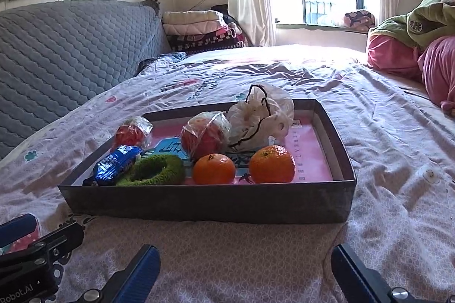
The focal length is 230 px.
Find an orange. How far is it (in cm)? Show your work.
Location: (271, 165)
Opposite edges: (248, 164), (294, 163)
Apparent size = sqrt((294 - 248)^2 + (164 - 163)^2) = 46 px
Real size ≈ 3.8 cm
Depth = focal length * real size / apparent size = 230 * 3.8 / 46 = 19.0 cm
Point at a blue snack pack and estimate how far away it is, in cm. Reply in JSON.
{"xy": [109, 168], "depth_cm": 19.8}
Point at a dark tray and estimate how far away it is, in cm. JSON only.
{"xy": [325, 202], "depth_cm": 15.7}
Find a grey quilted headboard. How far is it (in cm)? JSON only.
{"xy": [82, 50], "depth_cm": 72.0}
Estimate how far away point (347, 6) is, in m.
2.473
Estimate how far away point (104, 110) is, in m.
0.512
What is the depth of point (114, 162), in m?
0.206
